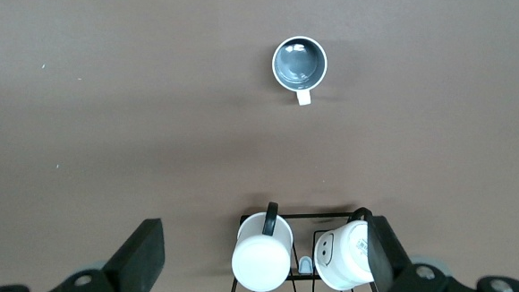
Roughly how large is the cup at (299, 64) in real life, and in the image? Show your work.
Physical size ≈ 8.9 cm
Edges: (287, 88), (312, 39)
Size in the image = √((312 - 287)² + (88 - 39)²) = 55 px
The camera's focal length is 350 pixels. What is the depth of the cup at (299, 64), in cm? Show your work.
Depth = focal length × physical size / size in the image = 350 × 8.9 / 55 = 56.6 cm
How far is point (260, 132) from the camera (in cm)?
63.4
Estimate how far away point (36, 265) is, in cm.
67.3
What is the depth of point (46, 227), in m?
0.66
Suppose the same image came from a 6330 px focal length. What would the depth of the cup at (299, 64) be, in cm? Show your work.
Depth = focal length × physical size / size in the image = 6330 × 8.9 / 55 = 1024.3 cm
